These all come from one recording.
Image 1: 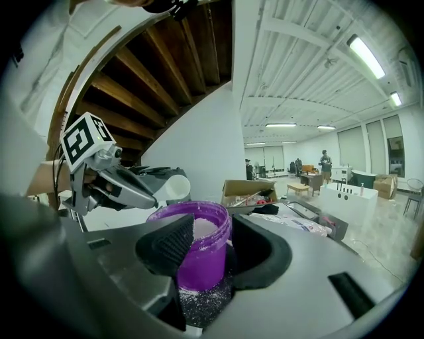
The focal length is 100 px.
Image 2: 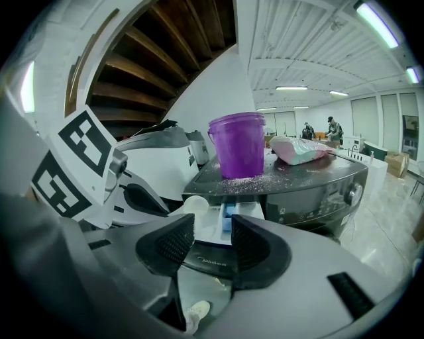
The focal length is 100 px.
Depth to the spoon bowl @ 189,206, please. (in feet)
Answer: 0.6 ft
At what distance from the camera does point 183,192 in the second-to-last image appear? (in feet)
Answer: 0.6 ft
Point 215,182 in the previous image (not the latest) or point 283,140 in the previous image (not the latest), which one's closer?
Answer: Point 215,182 in the previous image (not the latest)
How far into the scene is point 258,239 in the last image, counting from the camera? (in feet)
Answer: 0.2 ft
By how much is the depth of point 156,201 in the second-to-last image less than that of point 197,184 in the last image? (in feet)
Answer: 0.4 ft
